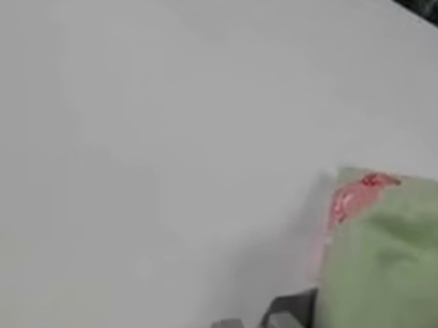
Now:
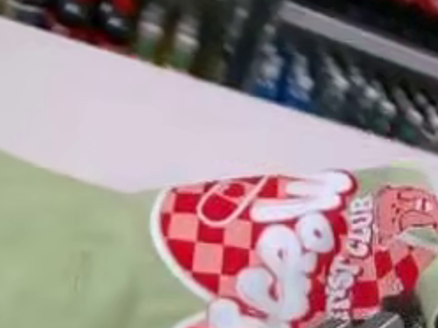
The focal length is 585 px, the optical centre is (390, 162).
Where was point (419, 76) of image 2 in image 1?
out of view
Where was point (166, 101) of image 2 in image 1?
out of view
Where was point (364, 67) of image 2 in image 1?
out of view
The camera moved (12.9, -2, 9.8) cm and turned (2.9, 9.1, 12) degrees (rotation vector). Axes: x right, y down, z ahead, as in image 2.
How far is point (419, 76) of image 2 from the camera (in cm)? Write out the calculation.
Same point in image 1: out of view, so can't triangulate
Depth by eye ≈ 165.4 cm
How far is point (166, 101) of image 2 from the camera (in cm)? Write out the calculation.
Same point in image 1: out of view, so can't triangulate
Depth by eye ≈ 44.7 cm
